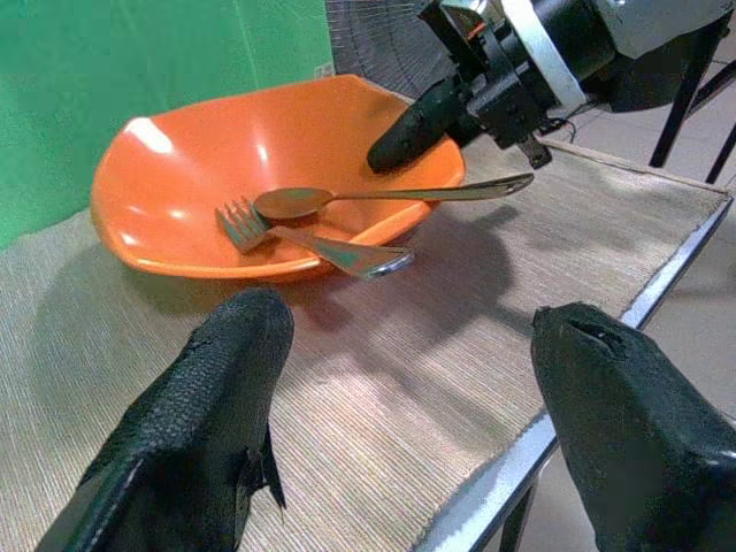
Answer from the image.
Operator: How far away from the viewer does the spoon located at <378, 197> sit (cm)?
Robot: 27.8 centimeters from the camera.
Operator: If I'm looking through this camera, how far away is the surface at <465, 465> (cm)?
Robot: It's about 19.5 centimeters away.
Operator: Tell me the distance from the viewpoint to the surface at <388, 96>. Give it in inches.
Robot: Its depth is about 12.3 inches.
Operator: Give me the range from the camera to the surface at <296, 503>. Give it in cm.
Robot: Roughly 19.0 centimeters.
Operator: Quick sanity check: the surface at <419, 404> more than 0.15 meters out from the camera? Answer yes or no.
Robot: Yes.
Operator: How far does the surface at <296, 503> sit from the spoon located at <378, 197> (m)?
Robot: Approximately 0.169 meters.
